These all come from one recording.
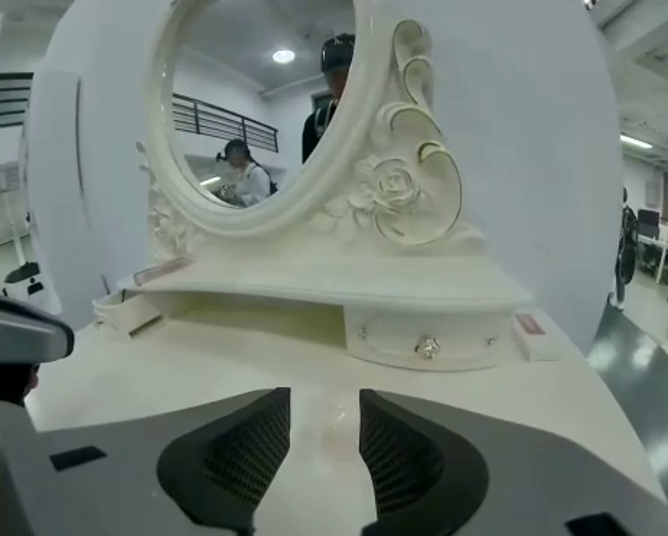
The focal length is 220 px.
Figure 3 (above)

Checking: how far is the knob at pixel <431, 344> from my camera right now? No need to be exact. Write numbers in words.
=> Seven inches.
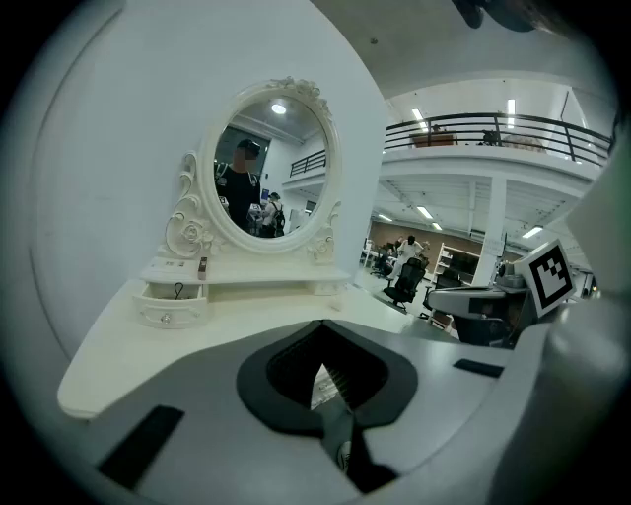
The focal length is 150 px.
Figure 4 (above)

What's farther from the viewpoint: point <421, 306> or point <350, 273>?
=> Point <421, 306>.
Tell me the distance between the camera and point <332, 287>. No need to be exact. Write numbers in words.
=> Twenty-four inches.
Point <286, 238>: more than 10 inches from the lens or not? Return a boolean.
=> True
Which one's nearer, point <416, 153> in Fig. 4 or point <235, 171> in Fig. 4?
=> Point <235, 171> in Fig. 4.
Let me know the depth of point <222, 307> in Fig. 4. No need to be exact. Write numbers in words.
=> Fifteen inches.
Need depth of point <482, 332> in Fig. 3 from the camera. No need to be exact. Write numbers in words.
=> Seven inches.
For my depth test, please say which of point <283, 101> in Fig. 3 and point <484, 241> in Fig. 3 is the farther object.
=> Point <283, 101> in Fig. 3.
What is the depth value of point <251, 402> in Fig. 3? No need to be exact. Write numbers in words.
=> Three inches.
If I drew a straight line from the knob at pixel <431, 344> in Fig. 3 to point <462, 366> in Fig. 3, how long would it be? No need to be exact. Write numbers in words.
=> Two inches.
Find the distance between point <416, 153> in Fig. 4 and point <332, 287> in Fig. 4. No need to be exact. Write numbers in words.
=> One hundred sixteen inches.
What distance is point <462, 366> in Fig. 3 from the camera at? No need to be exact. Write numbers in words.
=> Seven inches.
